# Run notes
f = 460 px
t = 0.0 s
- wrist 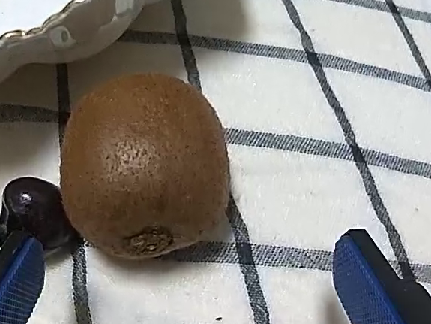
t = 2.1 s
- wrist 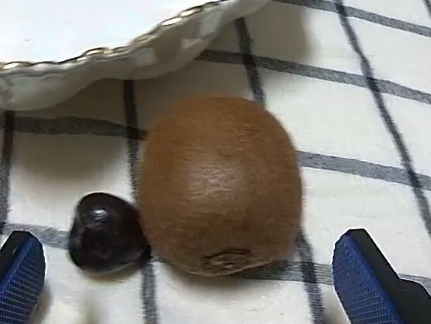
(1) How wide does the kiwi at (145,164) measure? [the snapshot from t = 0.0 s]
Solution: Close to 53 millimetres.
